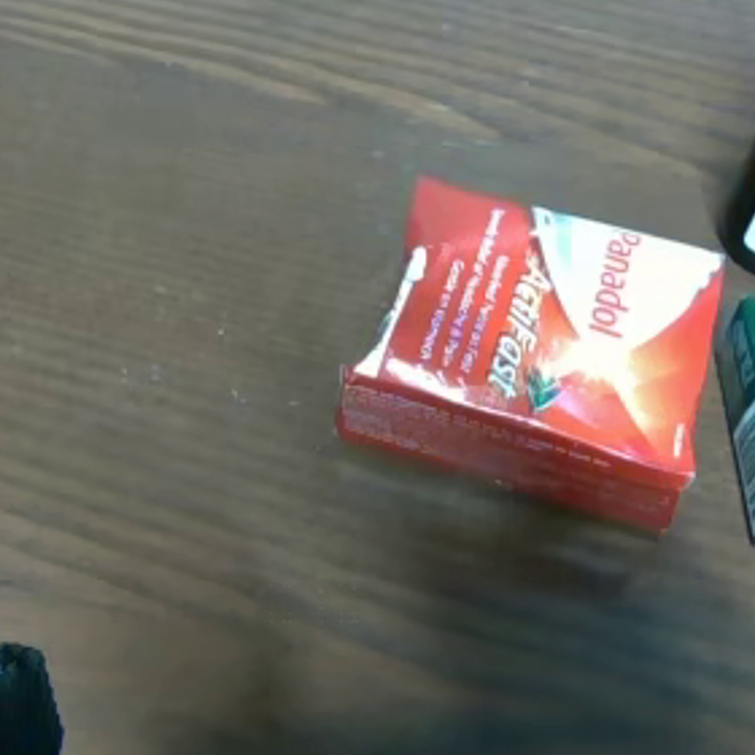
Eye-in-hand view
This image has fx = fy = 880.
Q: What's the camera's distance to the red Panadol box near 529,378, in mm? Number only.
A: 206
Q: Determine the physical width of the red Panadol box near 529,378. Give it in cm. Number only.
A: 8
